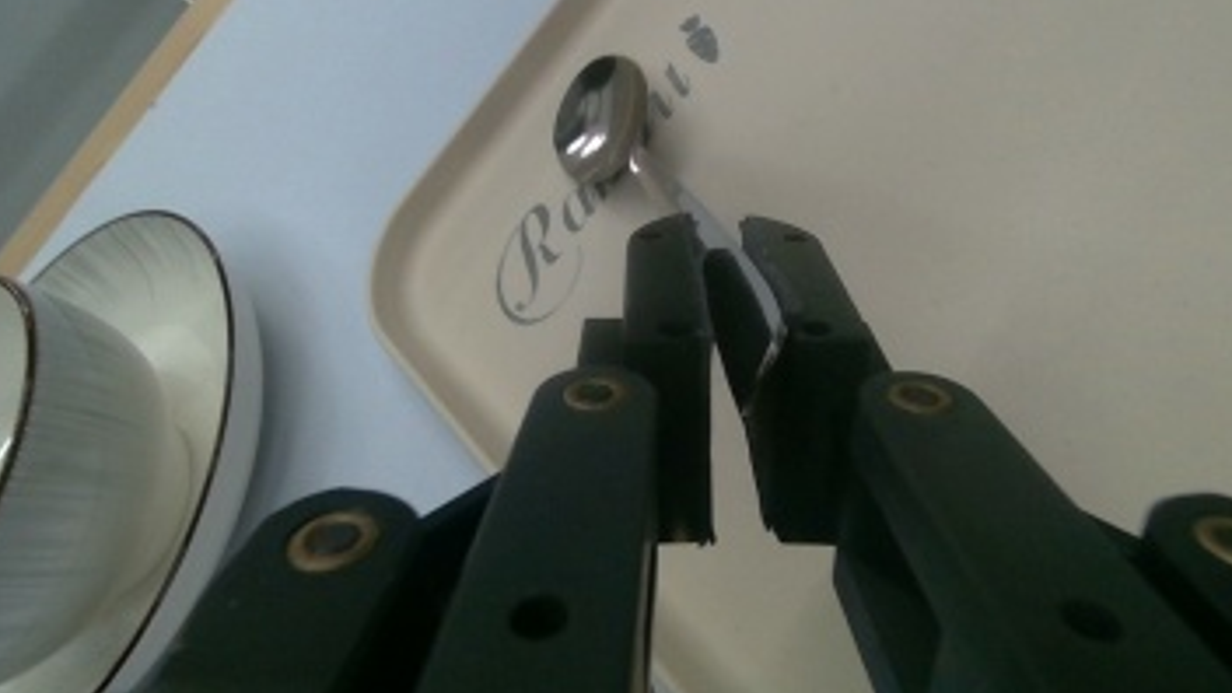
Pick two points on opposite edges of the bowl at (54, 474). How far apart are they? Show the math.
True size ≈ 9.1 cm
Opposite edges: (54, 299), (54, 649)
Apparent size = 649 - 299 = 350 px
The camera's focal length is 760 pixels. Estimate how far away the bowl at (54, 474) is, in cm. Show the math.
Distance from the camera = focal length · true size / apparent size = 760 · 9.1 / 350 = 19.8 cm
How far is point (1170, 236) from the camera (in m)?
0.144
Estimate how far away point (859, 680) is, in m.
0.141
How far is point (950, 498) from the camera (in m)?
0.063
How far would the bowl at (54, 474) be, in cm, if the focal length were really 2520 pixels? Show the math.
Distance from the camera = focal length · true size / apparent size = 2520 · 9.1 / 350 = 65.5 cm
